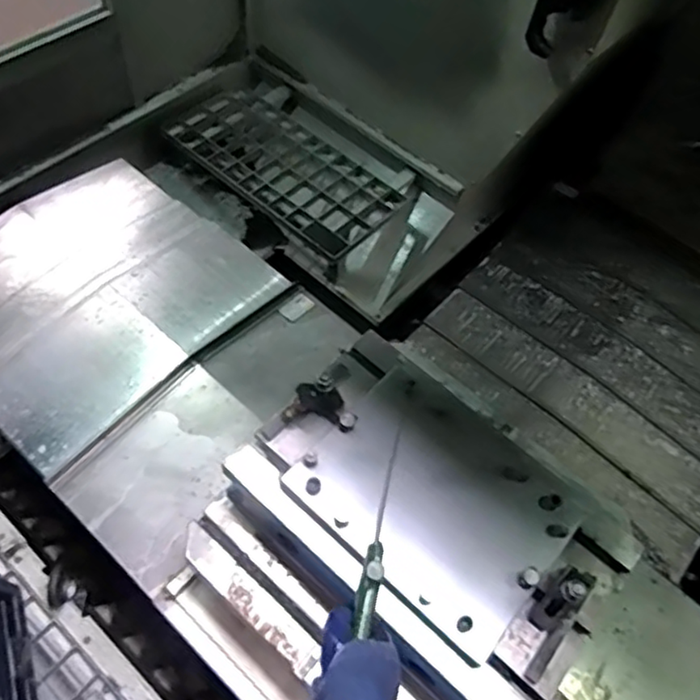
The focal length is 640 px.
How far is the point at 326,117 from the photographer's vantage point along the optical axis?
2011 millimetres

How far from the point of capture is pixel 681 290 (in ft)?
6.219

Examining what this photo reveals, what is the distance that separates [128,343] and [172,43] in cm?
93.1

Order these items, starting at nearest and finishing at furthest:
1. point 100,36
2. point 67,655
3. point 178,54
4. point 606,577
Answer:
point 606,577, point 67,655, point 100,36, point 178,54

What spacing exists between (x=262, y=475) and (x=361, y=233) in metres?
0.982

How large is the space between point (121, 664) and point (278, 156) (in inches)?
55.44

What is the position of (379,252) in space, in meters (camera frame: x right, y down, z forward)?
(0.092, -0.304, 1.998)

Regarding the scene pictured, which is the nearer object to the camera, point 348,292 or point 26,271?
point 26,271

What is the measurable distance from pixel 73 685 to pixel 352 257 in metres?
1.346

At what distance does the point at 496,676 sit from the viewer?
89.8cm

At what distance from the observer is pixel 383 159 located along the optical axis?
1919 millimetres

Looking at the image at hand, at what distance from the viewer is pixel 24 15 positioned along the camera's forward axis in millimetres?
1508

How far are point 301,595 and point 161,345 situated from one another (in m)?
0.652

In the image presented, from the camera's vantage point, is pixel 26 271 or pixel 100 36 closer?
pixel 26 271

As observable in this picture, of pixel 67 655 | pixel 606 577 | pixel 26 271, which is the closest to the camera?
pixel 606 577

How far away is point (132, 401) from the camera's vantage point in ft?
4.455

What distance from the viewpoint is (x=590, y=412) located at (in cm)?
170.0

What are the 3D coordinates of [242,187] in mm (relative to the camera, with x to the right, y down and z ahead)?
(-309, -468, 1843)

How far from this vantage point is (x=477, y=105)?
1665 mm

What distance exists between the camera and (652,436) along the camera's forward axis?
1.677 m

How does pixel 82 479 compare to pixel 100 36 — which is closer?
pixel 82 479

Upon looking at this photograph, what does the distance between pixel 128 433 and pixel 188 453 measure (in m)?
0.133

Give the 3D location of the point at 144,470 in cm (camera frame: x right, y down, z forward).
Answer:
(-41.5, 24.4, 129.0)
